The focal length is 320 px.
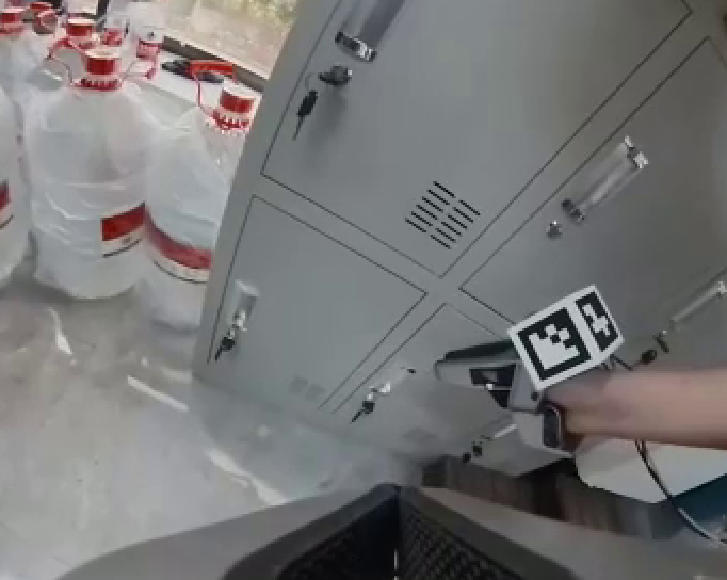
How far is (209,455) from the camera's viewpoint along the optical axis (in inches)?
22.77

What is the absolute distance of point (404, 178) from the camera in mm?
350

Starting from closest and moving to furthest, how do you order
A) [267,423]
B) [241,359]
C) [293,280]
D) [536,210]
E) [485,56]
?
[485,56] < [536,210] < [293,280] < [241,359] < [267,423]

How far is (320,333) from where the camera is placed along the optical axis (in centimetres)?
52.7

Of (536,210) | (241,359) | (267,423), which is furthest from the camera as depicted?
(267,423)

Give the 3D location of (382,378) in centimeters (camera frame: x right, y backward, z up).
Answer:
(3.4, -57.2, -16.2)

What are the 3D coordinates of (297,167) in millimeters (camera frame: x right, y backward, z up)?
(-76, -361, 141)

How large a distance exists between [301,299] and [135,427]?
0.448 meters

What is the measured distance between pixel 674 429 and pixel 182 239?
0.771 m

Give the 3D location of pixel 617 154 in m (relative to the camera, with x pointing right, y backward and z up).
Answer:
(0.265, -0.277, 0.154)

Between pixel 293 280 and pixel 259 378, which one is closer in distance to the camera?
pixel 293 280

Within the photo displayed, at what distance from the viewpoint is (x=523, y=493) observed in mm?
737

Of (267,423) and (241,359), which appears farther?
(267,423)

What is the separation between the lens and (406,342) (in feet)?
1.653

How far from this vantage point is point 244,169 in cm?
37.2

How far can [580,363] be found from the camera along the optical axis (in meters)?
0.236

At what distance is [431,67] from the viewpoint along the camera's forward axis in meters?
0.275

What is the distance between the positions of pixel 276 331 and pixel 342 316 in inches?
5.13

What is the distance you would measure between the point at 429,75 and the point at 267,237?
10.83 inches

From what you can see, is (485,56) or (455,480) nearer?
(485,56)

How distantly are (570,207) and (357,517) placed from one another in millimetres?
380

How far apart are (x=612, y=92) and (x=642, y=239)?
0.613ft

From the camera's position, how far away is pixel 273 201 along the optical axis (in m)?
0.394
